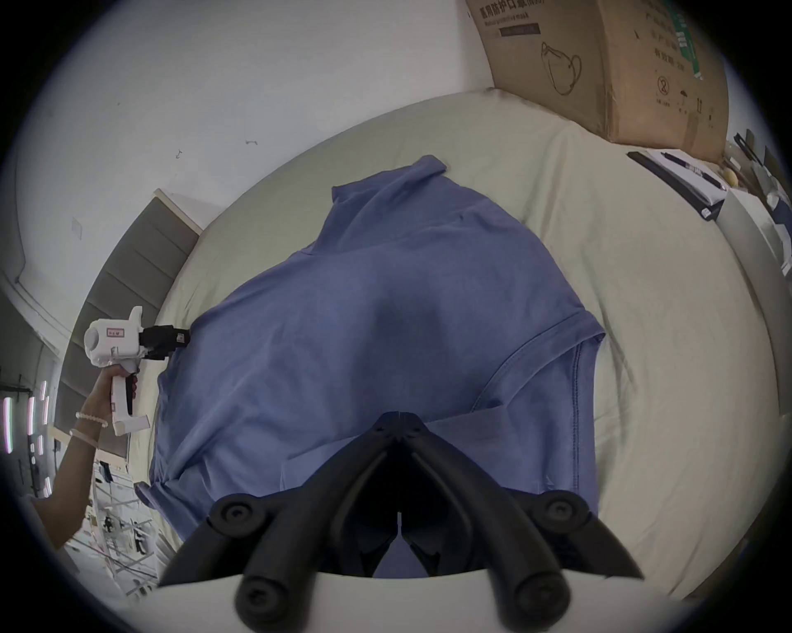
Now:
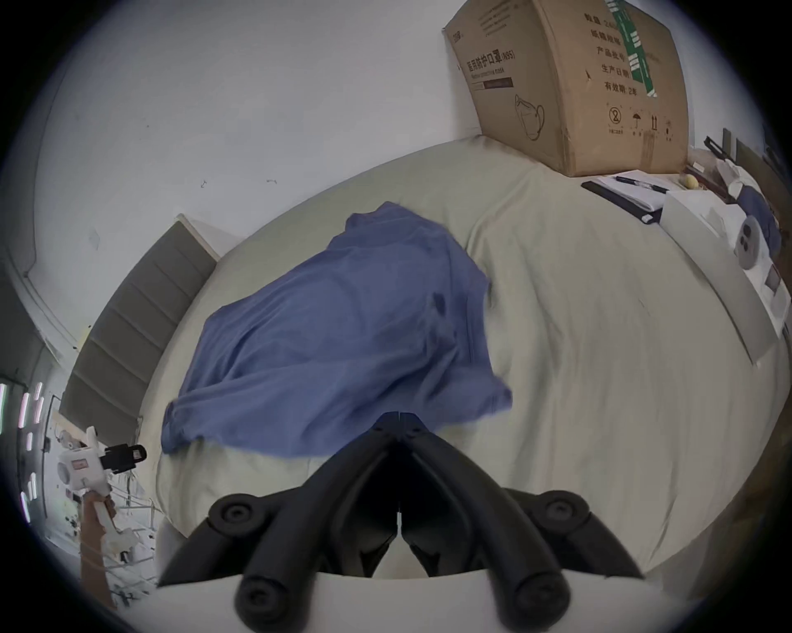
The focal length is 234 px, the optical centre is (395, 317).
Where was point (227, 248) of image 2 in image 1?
[210, 219]
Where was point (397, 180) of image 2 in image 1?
[394, 132]
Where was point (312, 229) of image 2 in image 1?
[290, 194]
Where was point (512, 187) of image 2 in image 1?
[546, 145]
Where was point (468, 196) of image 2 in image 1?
[488, 150]
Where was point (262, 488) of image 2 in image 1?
hidden
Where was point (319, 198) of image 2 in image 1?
[304, 158]
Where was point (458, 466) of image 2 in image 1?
on the gripper
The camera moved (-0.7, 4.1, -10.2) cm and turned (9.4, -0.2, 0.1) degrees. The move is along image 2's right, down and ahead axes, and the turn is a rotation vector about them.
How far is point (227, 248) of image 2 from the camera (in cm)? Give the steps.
Match in image 1: (210, 219)
Lens distortion: too large to triangulate
Depth by eye ≈ 108.2 cm
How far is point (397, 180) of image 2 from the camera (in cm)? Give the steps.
Match in image 1: (394, 132)
Lens distortion: too large to triangulate
Depth by eye ≈ 60.5 cm
